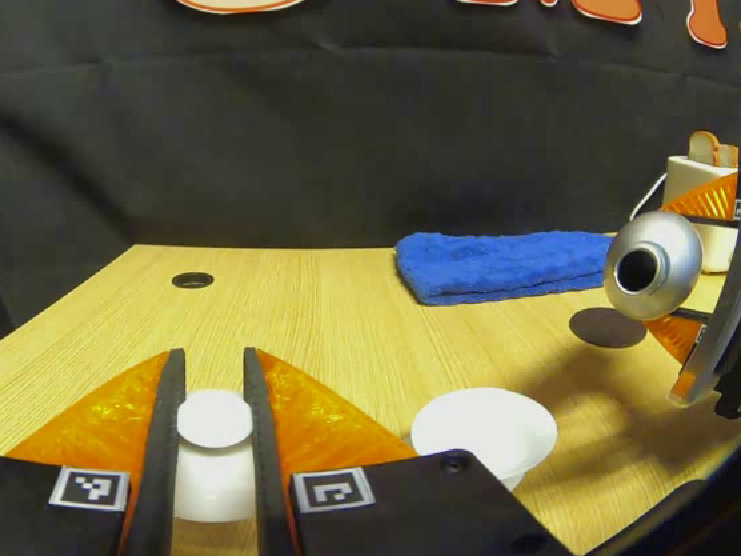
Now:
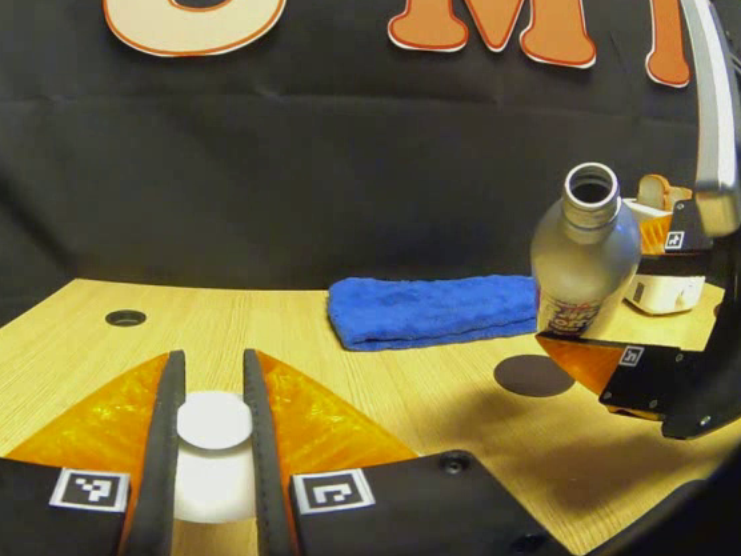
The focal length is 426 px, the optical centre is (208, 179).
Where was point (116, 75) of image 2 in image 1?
[172, 35]
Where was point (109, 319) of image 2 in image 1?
[176, 282]
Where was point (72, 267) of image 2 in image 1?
[132, 232]
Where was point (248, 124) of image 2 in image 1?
[312, 79]
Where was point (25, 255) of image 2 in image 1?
[84, 222]
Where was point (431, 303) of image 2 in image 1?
[499, 258]
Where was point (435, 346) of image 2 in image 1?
[509, 298]
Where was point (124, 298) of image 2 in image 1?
[188, 261]
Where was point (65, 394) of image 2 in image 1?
[142, 358]
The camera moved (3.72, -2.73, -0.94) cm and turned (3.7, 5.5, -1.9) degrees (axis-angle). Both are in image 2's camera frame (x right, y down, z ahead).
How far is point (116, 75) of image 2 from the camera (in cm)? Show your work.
Same point in image 1: (172, 35)
Lens distortion: too large to triangulate
Estimated depth ≈ 60.5 cm
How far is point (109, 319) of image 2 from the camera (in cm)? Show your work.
Same point in image 1: (176, 282)
Lens distortion: too large to triangulate
Estimated depth ≈ 55.7 cm
